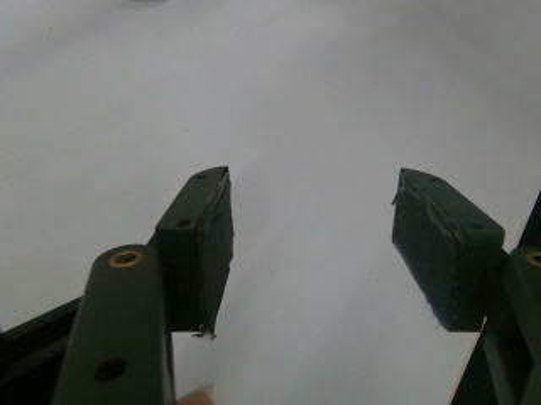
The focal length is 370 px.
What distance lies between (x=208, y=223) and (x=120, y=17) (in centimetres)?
18.6

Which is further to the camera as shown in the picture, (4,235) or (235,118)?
(235,118)

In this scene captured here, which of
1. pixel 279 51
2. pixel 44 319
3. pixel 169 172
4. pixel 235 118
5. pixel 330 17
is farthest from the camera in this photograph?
pixel 330 17

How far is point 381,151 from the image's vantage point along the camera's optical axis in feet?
0.719

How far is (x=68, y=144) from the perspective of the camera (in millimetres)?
176

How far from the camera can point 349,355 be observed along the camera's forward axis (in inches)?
6.41

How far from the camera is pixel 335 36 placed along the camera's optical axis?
255 millimetres

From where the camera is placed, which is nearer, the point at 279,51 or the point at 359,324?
the point at 359,324

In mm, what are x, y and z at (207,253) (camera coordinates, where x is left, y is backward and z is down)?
(14, -84, 12)

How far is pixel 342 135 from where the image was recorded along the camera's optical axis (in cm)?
21.7

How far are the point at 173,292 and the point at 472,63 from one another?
0.300 meters

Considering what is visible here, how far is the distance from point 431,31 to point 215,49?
180mm

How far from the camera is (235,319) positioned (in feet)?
0.521

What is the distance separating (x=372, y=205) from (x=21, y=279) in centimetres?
16.5

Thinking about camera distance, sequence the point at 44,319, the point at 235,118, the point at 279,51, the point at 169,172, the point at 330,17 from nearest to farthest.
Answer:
the point at 44,319 < the point at 169,172 < the point at 235,118 < the point at 279,51 < the point at 330,17

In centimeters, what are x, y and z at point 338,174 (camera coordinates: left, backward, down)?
(-3.9, -20.4, -1.6)

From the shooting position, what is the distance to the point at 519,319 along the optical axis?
0.063 m

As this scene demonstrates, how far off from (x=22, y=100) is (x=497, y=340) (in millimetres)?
211

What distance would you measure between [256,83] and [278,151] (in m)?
0.048

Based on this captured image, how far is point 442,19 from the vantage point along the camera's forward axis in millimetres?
296

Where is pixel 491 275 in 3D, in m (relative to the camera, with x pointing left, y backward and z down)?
(-0.048, -0.077, 0.016)

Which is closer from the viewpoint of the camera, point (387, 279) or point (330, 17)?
point (387, 279)

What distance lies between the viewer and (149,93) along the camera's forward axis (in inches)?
7.81
